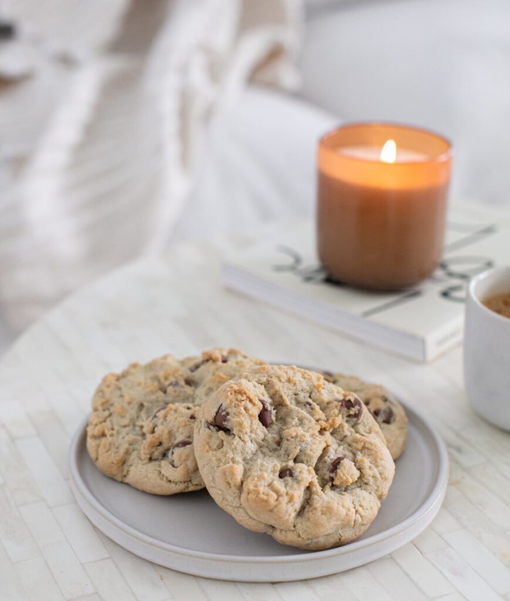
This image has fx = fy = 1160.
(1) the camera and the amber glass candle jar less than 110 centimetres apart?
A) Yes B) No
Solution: A
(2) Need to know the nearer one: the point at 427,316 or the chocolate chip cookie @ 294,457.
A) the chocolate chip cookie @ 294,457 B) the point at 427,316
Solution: A
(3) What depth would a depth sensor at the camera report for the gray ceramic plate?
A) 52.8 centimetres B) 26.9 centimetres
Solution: A
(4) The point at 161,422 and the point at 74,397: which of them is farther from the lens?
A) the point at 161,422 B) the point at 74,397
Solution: B
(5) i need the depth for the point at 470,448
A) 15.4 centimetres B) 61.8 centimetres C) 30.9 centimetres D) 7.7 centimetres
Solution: B
